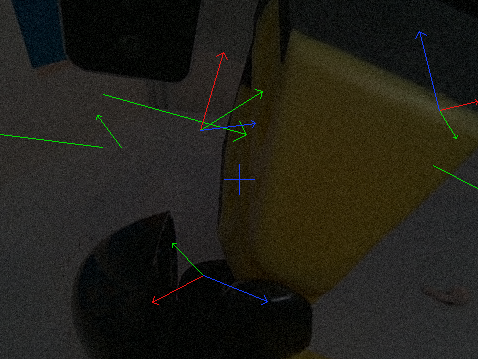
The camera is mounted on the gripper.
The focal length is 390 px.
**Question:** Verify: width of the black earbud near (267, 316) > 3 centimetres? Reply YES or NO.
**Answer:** NO

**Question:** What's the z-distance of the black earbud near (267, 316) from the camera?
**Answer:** 6.3 centimetres

